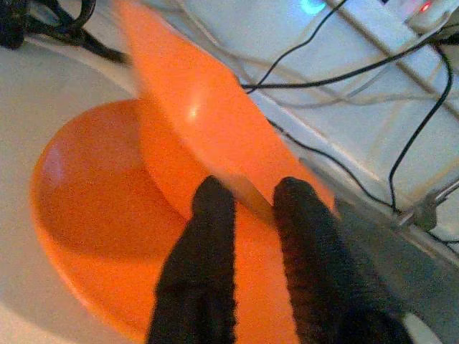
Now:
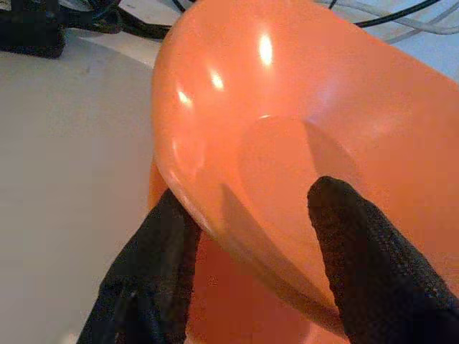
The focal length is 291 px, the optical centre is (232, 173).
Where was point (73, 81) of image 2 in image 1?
[23, 67]
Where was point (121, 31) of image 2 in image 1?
[81, 46]
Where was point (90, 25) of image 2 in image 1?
[55, 36]
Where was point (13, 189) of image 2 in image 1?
out of view
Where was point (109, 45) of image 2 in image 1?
[67, 53]
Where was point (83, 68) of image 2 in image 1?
[36, 61]
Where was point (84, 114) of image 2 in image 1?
[23, 89]
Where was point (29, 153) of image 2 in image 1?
out of view
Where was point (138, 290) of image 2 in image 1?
on the gripper
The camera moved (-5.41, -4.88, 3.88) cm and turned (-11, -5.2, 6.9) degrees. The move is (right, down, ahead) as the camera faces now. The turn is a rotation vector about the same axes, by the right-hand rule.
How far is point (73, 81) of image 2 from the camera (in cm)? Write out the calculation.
Same point in image 1: (23, 67)
Lens distortion: small
With the camera's turn undone = (23, 67) rotated by (11, 5.2, -6.9) degrees = (31, 34)
Disparity in y = 34 - 81 = -47 px
Pixels from centre = 34 - 173 = -139 px
Depth = (focal length * move down - pixels from centre * move ahead) / disparity = (291 * (-4.88) - (-139) * 3.88) / (-47) = (-1420.08 - (-539.32)) / (-47) = -880.76 / (-47) = 18.7 cm
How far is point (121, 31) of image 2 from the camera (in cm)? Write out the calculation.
Same point in image 1: (81, 46)
Lens distortion: small
With the camera's turn undone = (81, 46) rotated by (11, 5.2, -6.9) degrees = (82, 0)
Disparity in x = 82 - 121 = -39 px
Pixels from centre = 82 - 232 = -150 px
Depth = (focal length * move right - pixels from centre * move ahead) / disparity = (291 * (-5.41) - (-150) * 3.88) / (-39) = (-1574.31 - (-582)) / (-39) = -992.31 / (-39) = 25.4 cm
